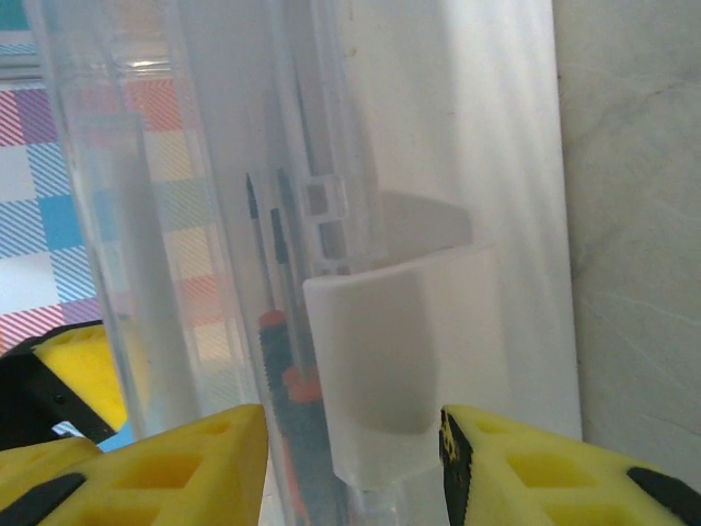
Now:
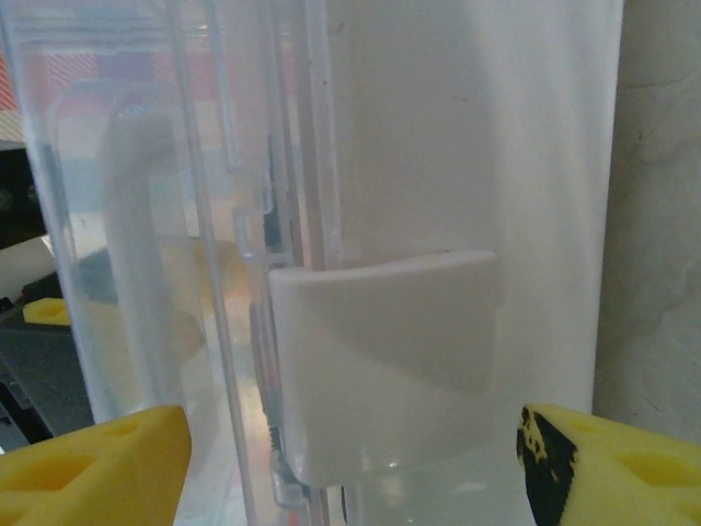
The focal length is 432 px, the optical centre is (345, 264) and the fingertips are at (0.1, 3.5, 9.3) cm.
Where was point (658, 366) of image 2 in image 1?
[593, 319]
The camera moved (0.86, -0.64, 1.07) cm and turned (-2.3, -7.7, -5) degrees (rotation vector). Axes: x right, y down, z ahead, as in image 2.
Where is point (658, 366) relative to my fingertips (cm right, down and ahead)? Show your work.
Match in image 1: (593, 319)
Lens distortion: small
With the camera's turn undone = (593, 319) rotated by (2.3, 7.7, 5) degrees = (670, 332)
Disparity in y = 332 - 366 = -34 px
Pixels from centre = 332 - 264 = 68 px
Depth = (focal length * move down - pixels from centre * move ahead) / disparity = (432 * (-0.64) - 68 * 1.07) / (-34) = (-276.48 - 72.76) / (-34) = -349.24 / (-34) = 10.3 cm
Right of the camera: about 7.6 cm
Down from the camera: about 2.5 cm
From the fingertips = (right, down, depth) - fingertips = (7.6, 2.5, 10.3) - (0.1, 3.5, 9.3) = (7.5, -1.0, 1.0) cm
Is that point where the fingertips would close? no
